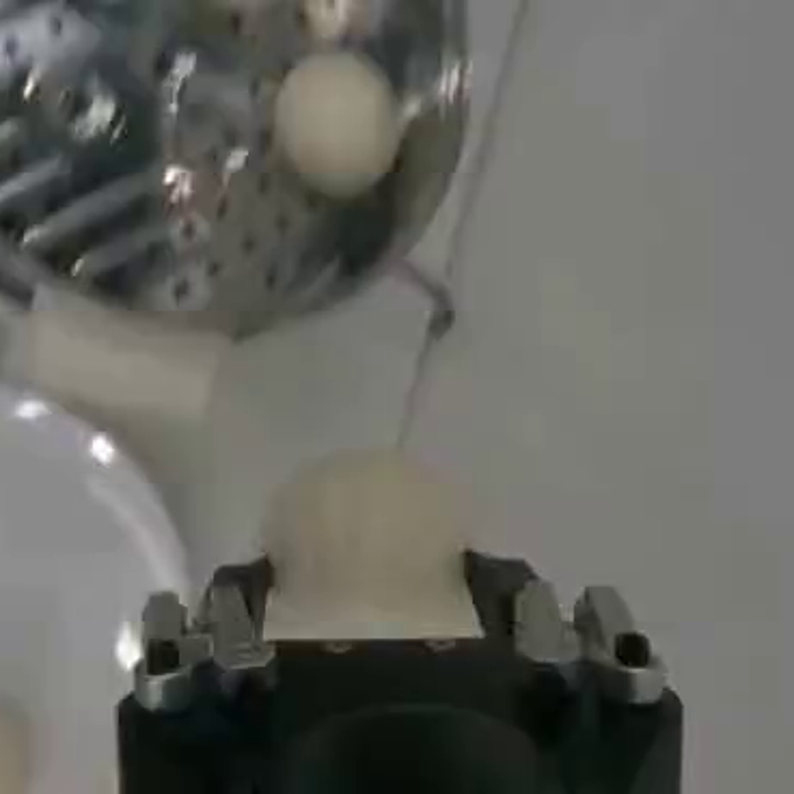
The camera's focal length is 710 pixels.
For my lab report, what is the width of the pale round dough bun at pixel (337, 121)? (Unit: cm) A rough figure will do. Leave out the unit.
7
